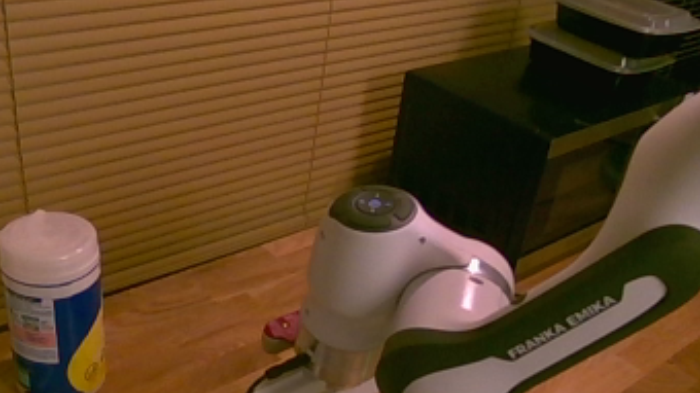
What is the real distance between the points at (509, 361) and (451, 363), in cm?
4.0
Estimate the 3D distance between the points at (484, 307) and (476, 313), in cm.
1.3
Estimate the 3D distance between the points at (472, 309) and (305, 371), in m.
0.19
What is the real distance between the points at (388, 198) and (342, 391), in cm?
21.5
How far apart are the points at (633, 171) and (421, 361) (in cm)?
19.6
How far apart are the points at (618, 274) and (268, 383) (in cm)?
32.2
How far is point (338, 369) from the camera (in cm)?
73.5
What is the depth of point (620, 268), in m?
0.53
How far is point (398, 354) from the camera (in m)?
0.62
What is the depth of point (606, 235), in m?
0.55
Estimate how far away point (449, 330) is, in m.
0.61
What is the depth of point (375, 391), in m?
0.83
